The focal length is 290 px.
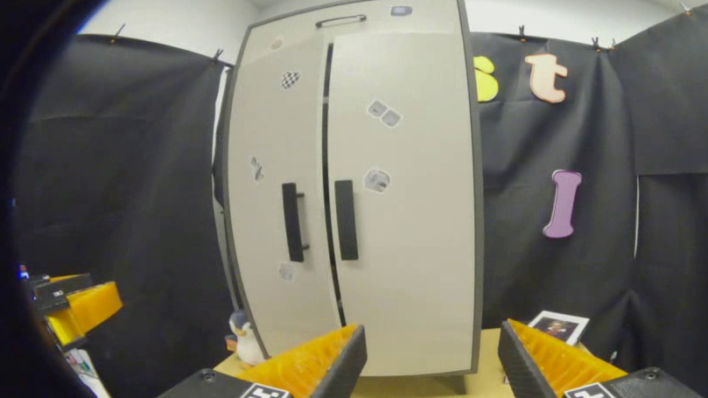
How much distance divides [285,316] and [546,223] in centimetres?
92.6

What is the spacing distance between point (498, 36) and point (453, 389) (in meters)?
1.50

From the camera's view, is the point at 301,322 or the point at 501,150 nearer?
the point at 301,322

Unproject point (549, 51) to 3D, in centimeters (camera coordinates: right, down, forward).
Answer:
(78.2, -78.0, 84.2)

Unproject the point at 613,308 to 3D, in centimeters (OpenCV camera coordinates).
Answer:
(102.5, 50.9, 67.9)

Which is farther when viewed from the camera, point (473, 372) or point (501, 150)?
point (501, 150)

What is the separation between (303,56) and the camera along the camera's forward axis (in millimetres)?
515

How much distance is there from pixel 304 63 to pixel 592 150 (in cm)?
104.4

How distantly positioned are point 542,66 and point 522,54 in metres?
0.11

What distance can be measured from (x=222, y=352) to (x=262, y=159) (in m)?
1.13

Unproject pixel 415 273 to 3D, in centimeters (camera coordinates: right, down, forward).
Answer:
(10.5, 14.9, 46.9)

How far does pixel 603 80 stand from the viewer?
726 mm

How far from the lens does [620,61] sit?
2.065 feet

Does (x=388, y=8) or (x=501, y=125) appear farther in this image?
(x=501, y=125)

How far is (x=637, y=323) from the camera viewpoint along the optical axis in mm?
553

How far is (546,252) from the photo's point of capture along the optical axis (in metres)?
0.84

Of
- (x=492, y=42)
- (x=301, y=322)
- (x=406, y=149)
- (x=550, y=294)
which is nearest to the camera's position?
(x=406, y=149)

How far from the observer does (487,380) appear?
507 millimetres

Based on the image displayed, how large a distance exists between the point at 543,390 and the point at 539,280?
1.04 metres

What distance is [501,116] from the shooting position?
3.051 ft

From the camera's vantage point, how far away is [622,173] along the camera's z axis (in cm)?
69.1

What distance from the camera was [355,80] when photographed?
1.543 ft

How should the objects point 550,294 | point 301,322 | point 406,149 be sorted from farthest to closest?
point 550,294
point 301,322
point 406,149
